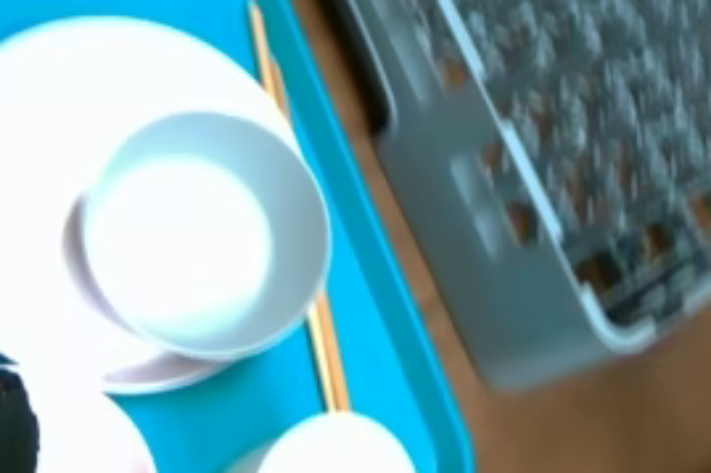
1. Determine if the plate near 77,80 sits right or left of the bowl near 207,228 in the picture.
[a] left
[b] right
[a]
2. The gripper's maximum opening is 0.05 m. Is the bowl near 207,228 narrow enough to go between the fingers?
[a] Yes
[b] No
[b]
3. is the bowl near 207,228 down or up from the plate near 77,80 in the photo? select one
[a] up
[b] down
[b]
